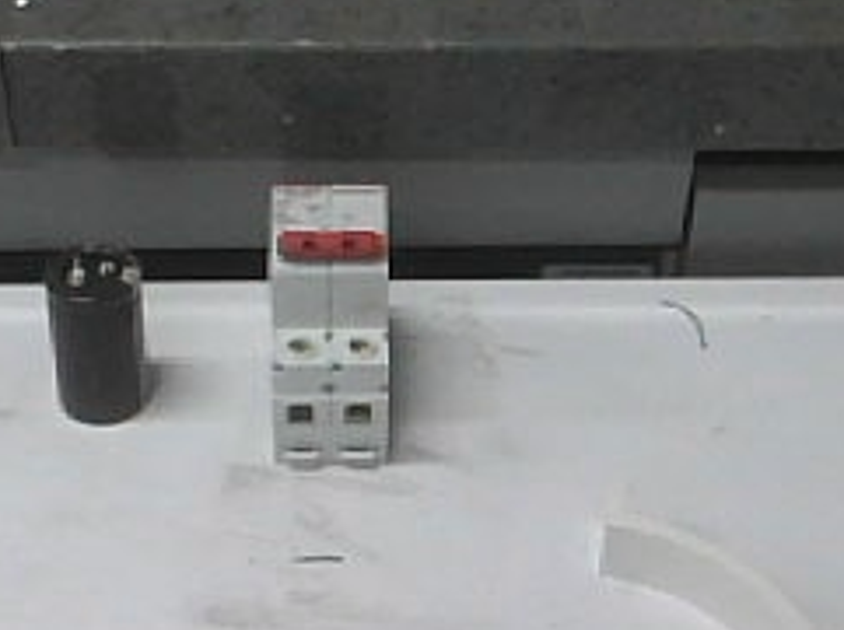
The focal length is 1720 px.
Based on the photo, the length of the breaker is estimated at 8 centimeters.
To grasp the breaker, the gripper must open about 3 centimeters.
